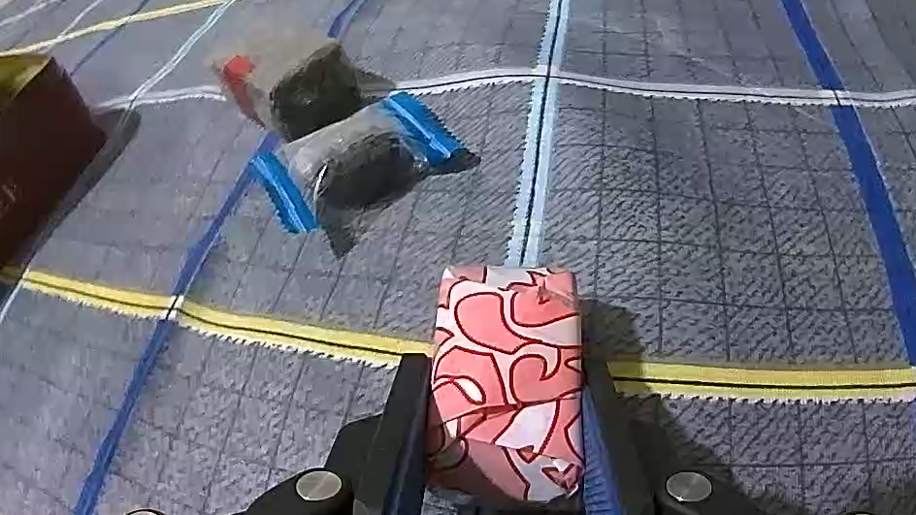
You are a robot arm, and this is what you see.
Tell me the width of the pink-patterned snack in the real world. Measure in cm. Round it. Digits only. 3
